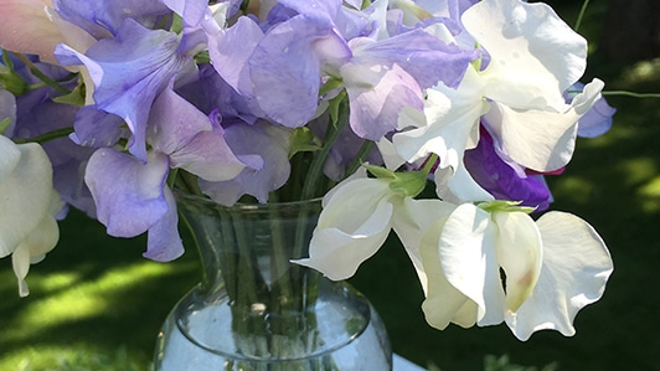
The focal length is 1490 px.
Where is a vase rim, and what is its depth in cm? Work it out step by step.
Pixel: (246, 204)
Endpoints: (176, 199), (320, 206)
Span in pixels = √((320 − 176)² + (206 − 199)²) = 144 px
Real span ≈ 5.8 cm
Depth = focal length × real span ÷ span in pixels = 1490 × 5.8 ÷ 144 = 60.0 cm
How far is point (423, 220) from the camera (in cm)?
52.8
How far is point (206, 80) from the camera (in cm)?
53.6
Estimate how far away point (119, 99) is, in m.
0.502
